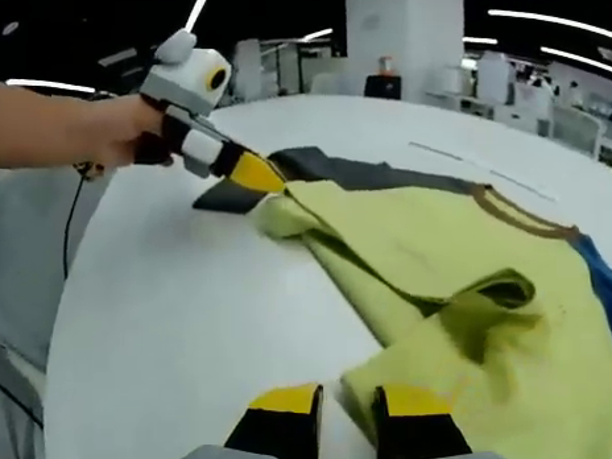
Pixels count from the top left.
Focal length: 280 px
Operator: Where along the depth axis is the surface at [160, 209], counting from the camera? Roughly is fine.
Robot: 32 cm
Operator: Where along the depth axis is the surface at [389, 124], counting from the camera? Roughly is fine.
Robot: 62 cm
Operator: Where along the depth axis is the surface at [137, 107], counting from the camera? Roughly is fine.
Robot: 19 cm
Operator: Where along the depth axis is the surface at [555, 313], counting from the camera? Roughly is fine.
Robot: 11 cm
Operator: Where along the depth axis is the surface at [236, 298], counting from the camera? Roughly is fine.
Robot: 16 cm
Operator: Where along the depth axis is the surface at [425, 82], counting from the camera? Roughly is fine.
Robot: 252 cm
